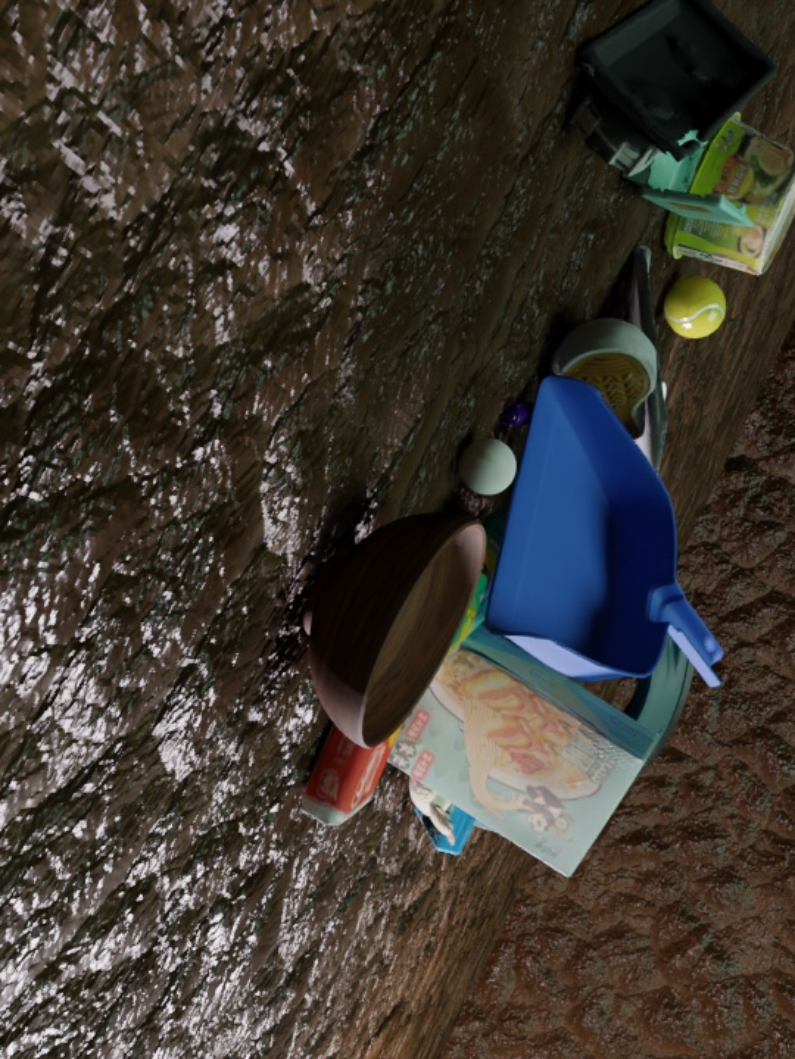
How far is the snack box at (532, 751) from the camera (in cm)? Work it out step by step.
Opposite edges: (407, 720), (623, 796)
Actual size across the line of sight ≈ 17.6 cm
Size in the image = √((623 − 407)² + (796 − 720)²) = 229 px
Focal length ≈ 1350 px
Depth = focal length × actual size ÷ size in the image = 1350 × 17.6 ÷ 229 = 103.8 cm
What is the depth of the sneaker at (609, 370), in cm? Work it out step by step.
Opposite edges: (552, 360), (642, 428)
Actual size across the line of sight ≈ 9.5 cm
Size in the image = √((642 − 552)² + (428 − 360)²) = 113 px
Depth = focal length × actual size ÷ size in the image = 1350 × 9.5 ÷ 113 = 113.5 cm
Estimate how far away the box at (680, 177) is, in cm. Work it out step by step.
Opposite edges: (695, 142), (746, 226)
Actual size across the line of sight ≈ 8.0 cm
Size in the image = √((746 − 695)² + (226 − 142)²) = 98 px
Depth = focal length × actual size ÷ size in the image = 1350 × 8.0 ÷ 98 = 110.2 cm
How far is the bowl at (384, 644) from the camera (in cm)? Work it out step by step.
Opposite edges: (460, 513), (347, 737)
Actual size across the line of sight ≈ 14.8 cm
Size in the image = √((460 − 347)² + (737 − 513)²) = 251 px
Depth = focal length × actual size ÷ size in the image = 1350 × 14.8 ÷ 251 = 79.6 cm
